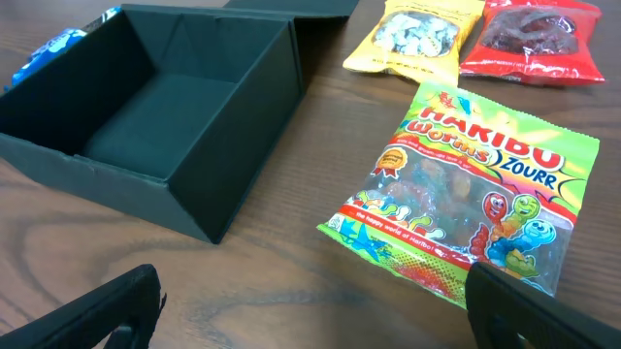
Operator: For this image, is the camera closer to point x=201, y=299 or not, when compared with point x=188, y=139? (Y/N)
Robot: Y
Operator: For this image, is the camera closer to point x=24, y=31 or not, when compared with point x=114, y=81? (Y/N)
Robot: N
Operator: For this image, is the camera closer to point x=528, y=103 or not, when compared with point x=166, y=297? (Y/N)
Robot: N
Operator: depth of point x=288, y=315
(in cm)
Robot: 19.9
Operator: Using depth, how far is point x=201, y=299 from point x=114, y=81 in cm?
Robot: 26.0
